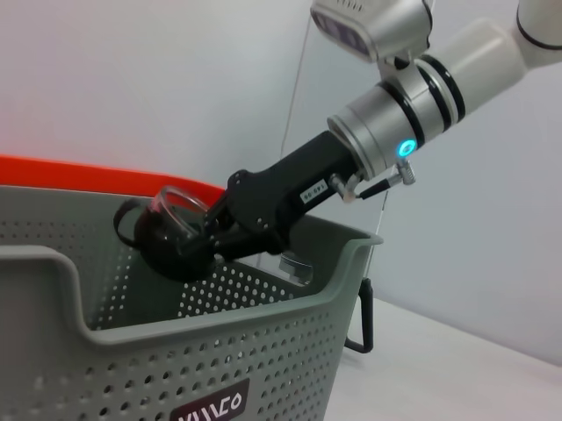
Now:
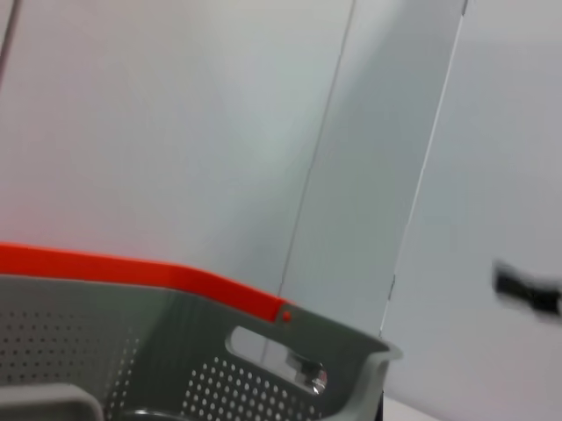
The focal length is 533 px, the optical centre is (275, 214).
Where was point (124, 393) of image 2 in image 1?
[122, 297]
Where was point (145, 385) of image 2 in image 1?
[142, 289]
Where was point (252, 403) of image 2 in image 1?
[244, 299]
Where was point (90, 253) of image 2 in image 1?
[76, 162]
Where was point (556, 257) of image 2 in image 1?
[546, 158]
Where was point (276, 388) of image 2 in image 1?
[266, 285]
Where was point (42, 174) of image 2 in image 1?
[19, 83]
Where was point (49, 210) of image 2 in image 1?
[31, 121]
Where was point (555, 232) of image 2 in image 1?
[546, 134]
